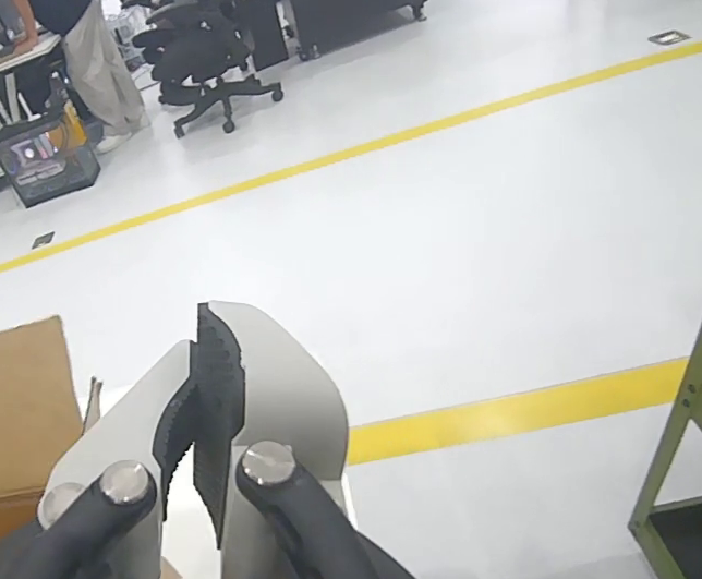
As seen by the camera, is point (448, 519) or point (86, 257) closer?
point (448, 519)

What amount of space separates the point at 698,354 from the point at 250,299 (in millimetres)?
1251

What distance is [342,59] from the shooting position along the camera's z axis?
3196 mm

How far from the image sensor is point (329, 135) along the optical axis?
8.170 ft

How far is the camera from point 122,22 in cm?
358.3

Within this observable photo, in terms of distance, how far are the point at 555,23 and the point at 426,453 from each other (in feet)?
8.087

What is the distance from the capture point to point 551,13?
297.9cm

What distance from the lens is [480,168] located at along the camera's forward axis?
79.28 inches

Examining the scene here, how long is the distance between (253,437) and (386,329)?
139.4 cm

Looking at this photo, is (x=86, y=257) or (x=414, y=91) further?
(x=414, y=91)

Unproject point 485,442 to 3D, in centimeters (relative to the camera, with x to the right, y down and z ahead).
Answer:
(27.7, 32.6, 117.9)

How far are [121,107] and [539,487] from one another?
2.969 metres

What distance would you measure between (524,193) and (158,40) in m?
2.078

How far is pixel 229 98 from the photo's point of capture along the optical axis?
3.066 metres

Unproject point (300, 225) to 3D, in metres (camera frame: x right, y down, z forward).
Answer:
(-0.197, -0.232, 1.972)

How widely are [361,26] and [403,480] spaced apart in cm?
295.5

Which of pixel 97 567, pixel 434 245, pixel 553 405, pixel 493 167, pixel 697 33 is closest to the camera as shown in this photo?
pixel 97 567

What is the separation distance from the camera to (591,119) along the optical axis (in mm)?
2110

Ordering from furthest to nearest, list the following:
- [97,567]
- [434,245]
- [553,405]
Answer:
1. [434,245]
2. [553,405]
3. [97,567]

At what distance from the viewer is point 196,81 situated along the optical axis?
274.3 cm

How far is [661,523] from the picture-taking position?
0.865 meters

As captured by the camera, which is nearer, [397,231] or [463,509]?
[463,509]

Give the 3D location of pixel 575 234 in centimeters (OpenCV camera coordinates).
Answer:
(60.1, -14.4, 165.2)
